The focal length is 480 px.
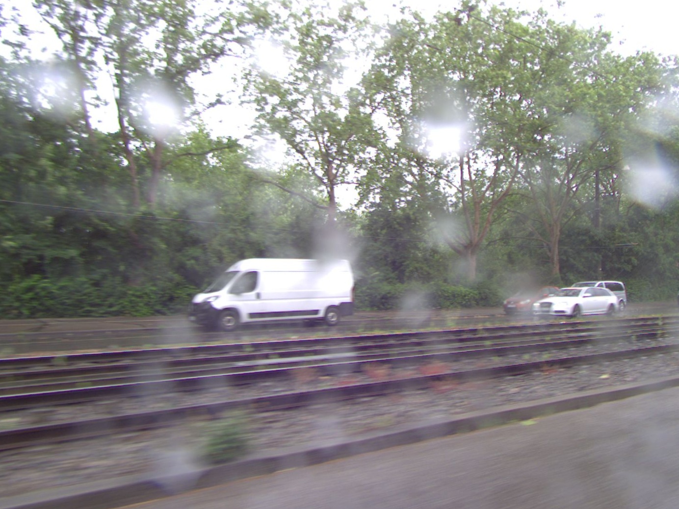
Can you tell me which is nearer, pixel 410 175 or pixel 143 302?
pixel 143 302

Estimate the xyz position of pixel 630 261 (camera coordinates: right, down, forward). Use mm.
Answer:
(26615, 643, 43725)

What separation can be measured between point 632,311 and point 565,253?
2038cm

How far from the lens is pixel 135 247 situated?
20622mm

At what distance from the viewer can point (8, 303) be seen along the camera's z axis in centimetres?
1778

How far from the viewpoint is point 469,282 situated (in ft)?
103

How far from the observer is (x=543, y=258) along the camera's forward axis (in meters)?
42.1

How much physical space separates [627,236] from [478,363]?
123ft

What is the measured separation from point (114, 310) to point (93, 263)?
2074mm

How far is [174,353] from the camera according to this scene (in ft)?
29.9

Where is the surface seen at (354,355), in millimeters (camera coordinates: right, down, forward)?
(272, 1711, 8454)

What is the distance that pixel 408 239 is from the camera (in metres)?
31.5

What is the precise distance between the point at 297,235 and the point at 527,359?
18.9 meters

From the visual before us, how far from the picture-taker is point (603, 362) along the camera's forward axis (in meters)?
8.30

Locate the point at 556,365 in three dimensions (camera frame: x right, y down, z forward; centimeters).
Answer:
(355, 175, 776)

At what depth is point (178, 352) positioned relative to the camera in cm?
918

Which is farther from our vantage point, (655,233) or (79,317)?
(655,233)

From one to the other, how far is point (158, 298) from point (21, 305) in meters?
4.80

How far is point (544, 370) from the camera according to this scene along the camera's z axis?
24.2ft

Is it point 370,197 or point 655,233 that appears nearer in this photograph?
point 370,197

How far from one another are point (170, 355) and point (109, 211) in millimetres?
12027

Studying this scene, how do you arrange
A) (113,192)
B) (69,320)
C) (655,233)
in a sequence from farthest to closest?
(655,233)
(113,192)
(69,320)

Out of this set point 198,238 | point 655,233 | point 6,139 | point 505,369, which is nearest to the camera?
point 505,369
